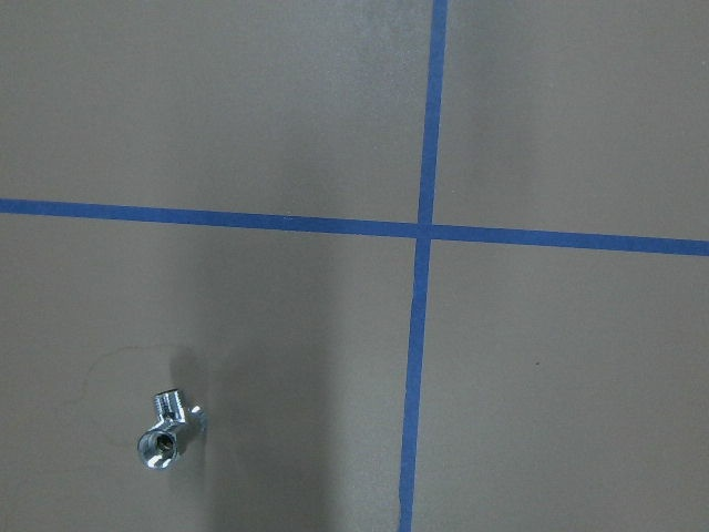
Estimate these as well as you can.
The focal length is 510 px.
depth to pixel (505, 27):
34.3 cm
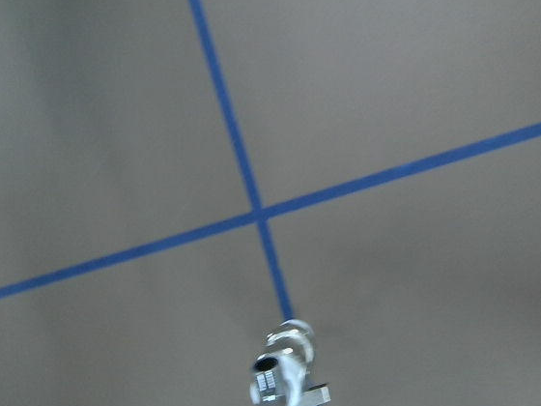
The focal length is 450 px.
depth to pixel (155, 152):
40.3 cm
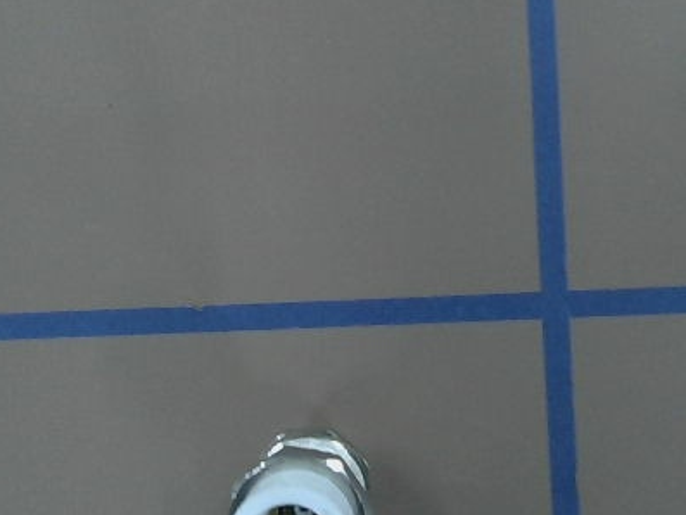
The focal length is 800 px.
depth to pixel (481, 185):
29.8 cm
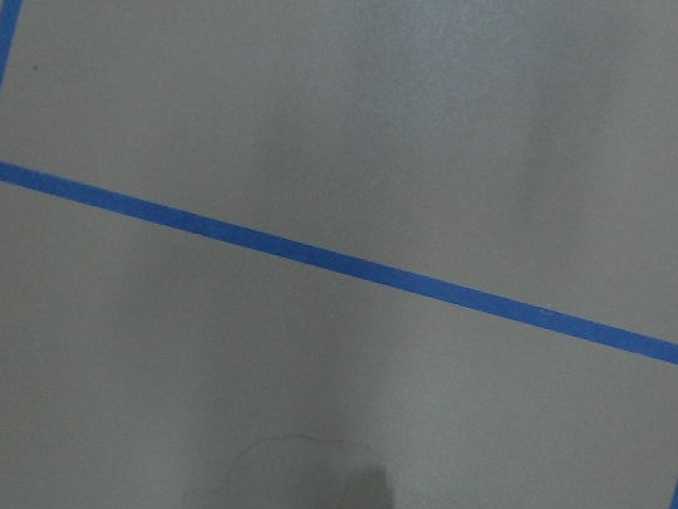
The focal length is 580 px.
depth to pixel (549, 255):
29.2 cm
